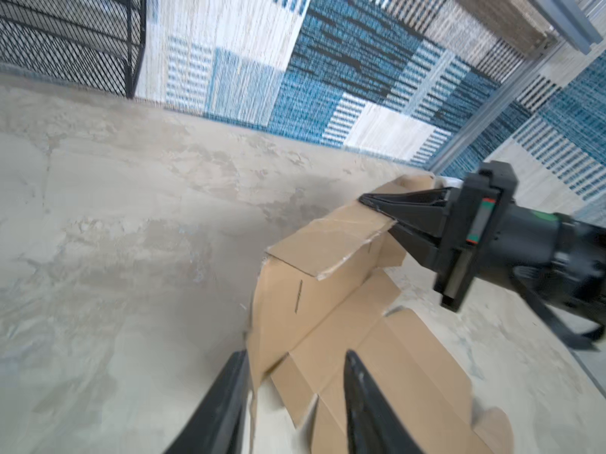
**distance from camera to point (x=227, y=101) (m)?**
0.477

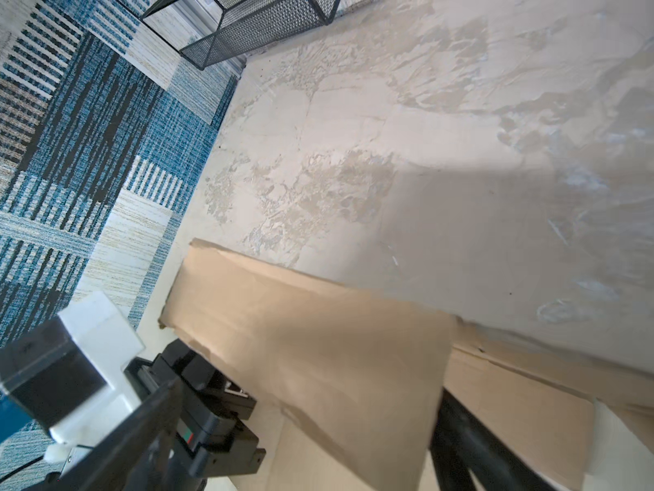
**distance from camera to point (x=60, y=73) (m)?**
0.419

